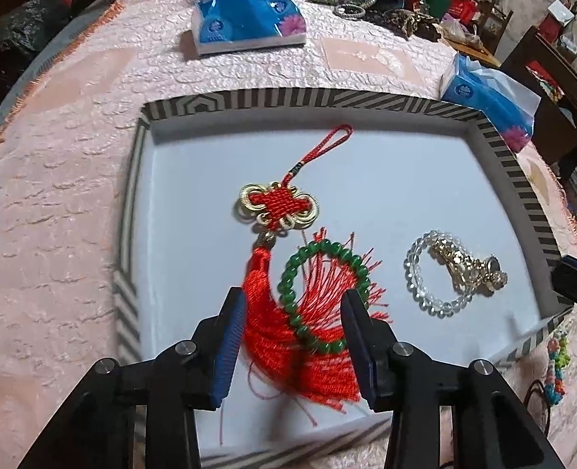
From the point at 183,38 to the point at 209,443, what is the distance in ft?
1.357

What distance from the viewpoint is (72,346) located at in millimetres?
126

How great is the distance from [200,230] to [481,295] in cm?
21.1

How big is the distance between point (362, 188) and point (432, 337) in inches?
4.62

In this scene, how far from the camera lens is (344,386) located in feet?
0.453

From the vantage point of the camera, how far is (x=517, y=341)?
16.0cm

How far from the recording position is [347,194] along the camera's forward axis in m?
0.195

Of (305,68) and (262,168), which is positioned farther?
(305,68)

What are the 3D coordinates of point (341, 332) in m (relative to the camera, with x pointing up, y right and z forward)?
(-0.056, 0.030, 0.152)

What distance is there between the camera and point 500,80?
9.03 inches

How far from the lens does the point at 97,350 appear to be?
0.130 m

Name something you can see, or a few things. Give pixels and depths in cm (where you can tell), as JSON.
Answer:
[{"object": "clear bead bracelet", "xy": [426, 278]}, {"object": "green bead bracelet", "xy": [322, 291]}, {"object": "gold watch", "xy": [471, 264], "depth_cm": 17.9}, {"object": "red knot tassel", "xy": [277, 206], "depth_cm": 17.5}]

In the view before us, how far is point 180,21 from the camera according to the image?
0.302 m

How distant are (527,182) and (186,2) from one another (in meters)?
0.564

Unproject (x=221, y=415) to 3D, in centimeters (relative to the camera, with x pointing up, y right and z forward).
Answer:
(-9.8, -3.6, 12.5)

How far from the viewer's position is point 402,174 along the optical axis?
212mm

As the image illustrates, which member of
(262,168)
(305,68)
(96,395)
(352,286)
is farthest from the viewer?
(305,68)

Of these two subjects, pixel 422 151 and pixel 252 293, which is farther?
pixel 422 151
